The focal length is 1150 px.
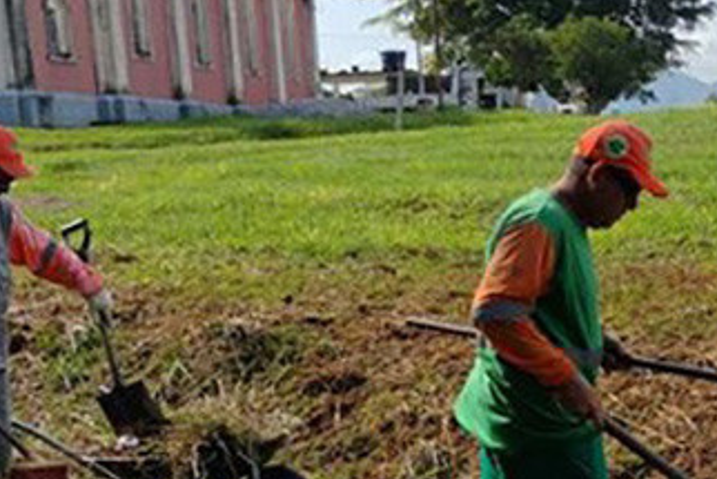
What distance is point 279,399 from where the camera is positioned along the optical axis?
599 centimetres

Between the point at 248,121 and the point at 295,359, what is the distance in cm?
2219

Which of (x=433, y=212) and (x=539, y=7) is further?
(x=539, y=7)

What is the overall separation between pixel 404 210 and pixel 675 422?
17.1ft

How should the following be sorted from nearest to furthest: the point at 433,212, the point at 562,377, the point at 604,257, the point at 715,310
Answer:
the point at 562,377 → the point at 715,310 → the point at 604,257 → the point at 433,212

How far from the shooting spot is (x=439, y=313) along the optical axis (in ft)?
21.4

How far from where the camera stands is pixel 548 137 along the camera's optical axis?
58.8 ft

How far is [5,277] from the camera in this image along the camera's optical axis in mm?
4791

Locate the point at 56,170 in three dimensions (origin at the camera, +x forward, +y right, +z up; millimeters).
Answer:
(15729, -4011, 921)

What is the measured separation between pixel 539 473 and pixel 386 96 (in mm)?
41472

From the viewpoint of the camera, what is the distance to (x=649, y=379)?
208 inches

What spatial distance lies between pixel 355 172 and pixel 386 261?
5.16 meters

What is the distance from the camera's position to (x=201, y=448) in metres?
4.60

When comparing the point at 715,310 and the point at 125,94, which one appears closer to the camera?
the point at 715,310

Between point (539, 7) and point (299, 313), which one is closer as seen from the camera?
point (299, 313)

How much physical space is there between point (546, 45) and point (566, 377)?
4211 cm

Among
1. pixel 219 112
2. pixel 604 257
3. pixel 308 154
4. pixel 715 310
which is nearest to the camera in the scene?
pixel 715 310

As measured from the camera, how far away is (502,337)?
10.1ft

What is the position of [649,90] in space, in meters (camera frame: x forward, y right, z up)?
(48.46, 12.38, 6.36)

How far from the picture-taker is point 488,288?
122 inches

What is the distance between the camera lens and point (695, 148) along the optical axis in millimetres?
13699

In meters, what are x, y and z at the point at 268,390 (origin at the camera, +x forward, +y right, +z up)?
(6.07, -0.47, -0.79)

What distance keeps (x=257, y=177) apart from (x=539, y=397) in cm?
1034
